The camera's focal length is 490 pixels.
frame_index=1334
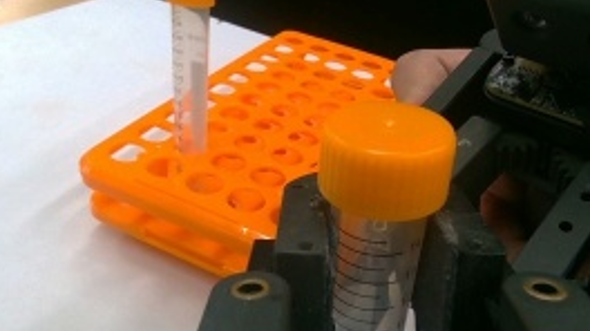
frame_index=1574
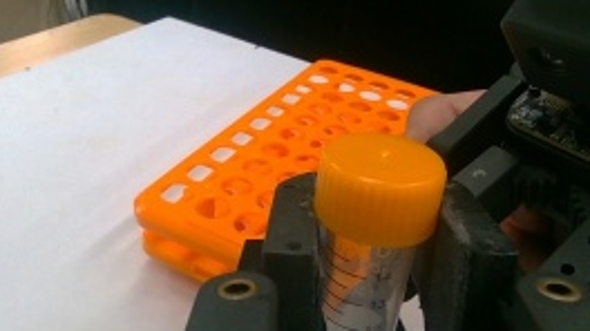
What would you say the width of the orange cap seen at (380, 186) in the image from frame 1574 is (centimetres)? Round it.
2 centimetres.
